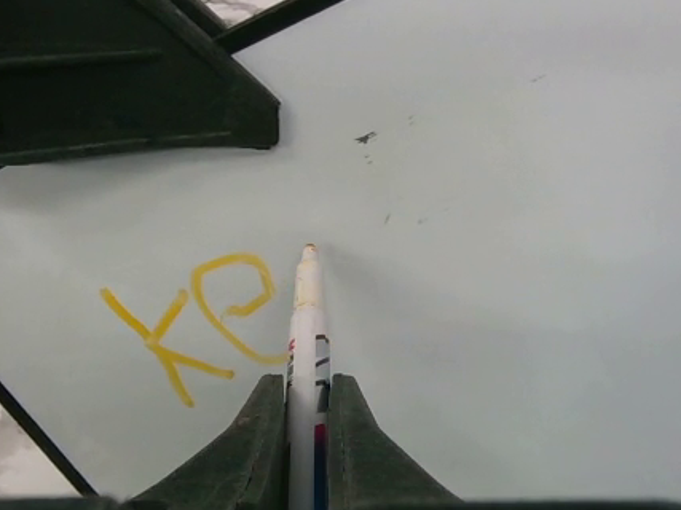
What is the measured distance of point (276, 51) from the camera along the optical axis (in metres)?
0.17

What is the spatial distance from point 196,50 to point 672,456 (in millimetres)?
213

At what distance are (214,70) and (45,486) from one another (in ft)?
1.17

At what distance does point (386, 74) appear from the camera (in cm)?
17.1

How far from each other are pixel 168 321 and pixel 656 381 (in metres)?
0.17

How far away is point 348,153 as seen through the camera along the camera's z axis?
0.589 ft

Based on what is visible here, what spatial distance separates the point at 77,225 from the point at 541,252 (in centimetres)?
14.1

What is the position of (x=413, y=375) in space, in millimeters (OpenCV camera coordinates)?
(25, 41, 210)

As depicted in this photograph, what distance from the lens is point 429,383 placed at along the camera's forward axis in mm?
211

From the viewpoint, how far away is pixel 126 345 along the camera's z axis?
0.673ft

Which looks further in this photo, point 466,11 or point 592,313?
point 592,313

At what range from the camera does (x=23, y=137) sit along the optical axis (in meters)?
0.16

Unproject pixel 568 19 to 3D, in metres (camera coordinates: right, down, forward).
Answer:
(0.058, -0.060, 0.165)

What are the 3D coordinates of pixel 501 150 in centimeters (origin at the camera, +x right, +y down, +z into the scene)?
(4.5, -2.9, 17.9)

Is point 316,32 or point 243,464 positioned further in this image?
point 316,32

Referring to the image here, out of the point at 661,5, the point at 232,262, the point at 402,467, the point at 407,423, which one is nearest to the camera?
the point at 402,467

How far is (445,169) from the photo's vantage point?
18.1cm

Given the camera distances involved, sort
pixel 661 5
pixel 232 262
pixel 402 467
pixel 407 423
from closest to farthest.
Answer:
pixel 402 467, pixel 661 5, pixel 232 262, pixel 407 423

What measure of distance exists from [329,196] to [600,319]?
97mm

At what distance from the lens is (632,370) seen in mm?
210

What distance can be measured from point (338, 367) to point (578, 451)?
9.6cm

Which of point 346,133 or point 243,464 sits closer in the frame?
point 243,464

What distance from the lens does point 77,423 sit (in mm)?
218
